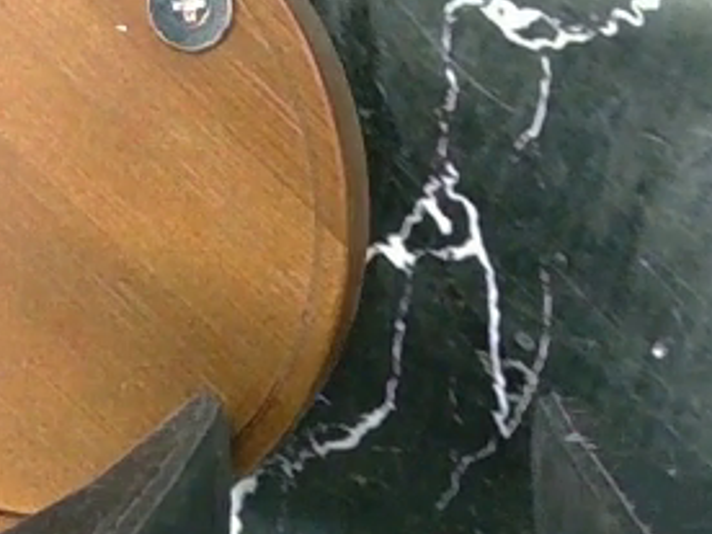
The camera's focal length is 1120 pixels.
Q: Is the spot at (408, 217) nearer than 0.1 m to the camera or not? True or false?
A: False
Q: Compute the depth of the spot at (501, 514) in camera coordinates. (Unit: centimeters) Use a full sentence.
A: Looking through the camera, the spot at (501, 514) is about 17 cm away.
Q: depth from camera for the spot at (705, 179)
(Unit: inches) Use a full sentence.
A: From where the picture was taken, the spot at (705, 179) is about 6 in away.
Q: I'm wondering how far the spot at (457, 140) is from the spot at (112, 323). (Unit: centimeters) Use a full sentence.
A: The 3D distance between the spot at (112, 323) and the spot at (457, 140) comes to 6 cm.
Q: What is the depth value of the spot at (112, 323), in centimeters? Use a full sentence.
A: From the lens, the spot at (112, 323) is about 16 cm away.
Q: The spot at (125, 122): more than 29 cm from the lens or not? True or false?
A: False
